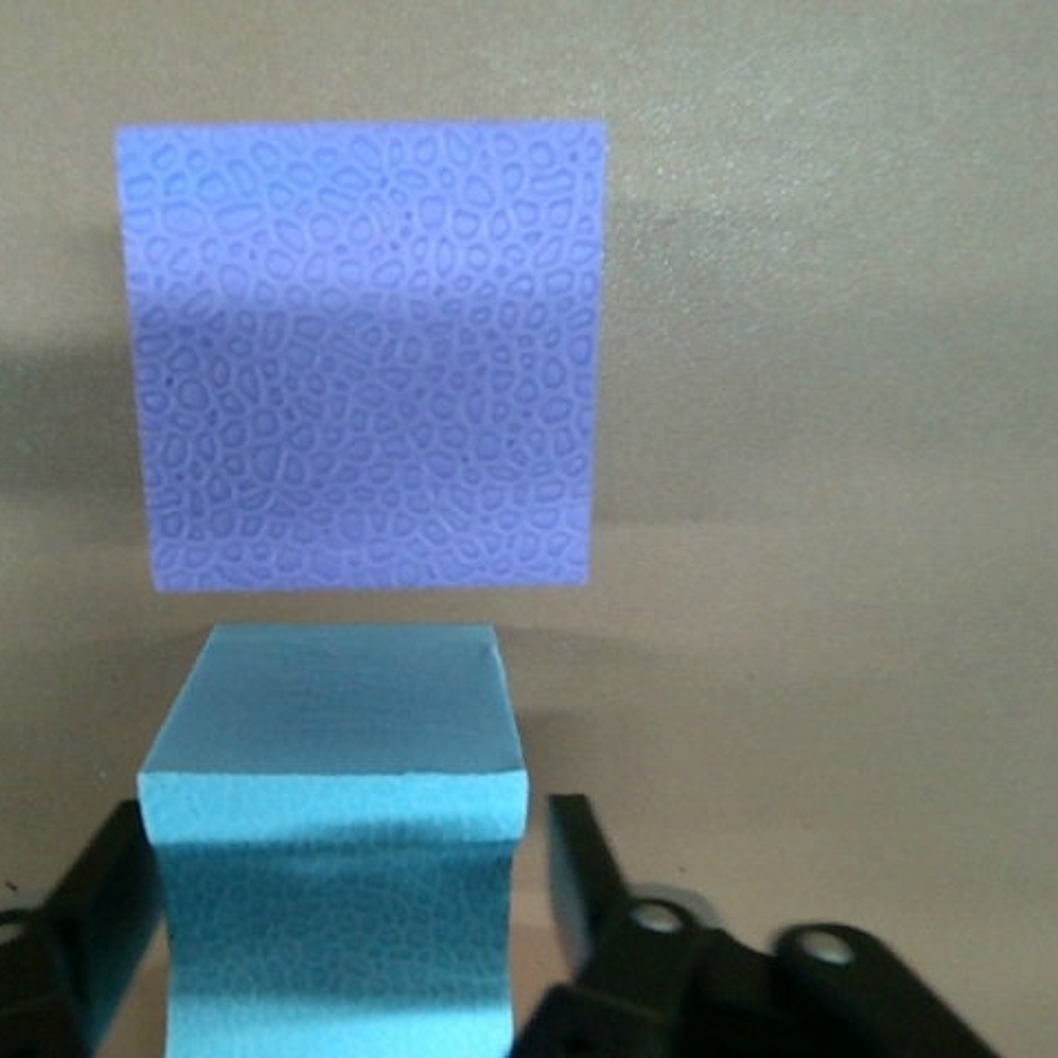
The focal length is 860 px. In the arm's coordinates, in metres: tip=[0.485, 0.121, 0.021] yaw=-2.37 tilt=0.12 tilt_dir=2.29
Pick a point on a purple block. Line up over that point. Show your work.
Purple block: pixel (364, 355)
Going straight down, the gripper lands at: (357, 842)
Offset right in the image ≈ 0.005 m
Offset up in the image ≈ 0.093 m
Image right, in the arm's axes = (cos(yaw), sin(yaw)) = (cos(-2.37), sin(-2.37)) = (-0.717, -0.697)
Image up, in the arm's axes = (-sin(yaw), cos(yaw)) = (0.697, -0.717)
Move = offset right * image right + offset up * image up = 0.005 * (-0.717, -0.697) + 0.093 * (0.697, -0.717) = (0.061, -0.070) m
Goal = tip + move = (0.485, 0.121) + (0.061, -0.070) = (0.546, 0.051) m
Length of the move = sqrt(0.061^2 + (-0.070)^2) = 0.093 m
Lined up already (within 0.02 m)? 0.093 >= 0.02, so no
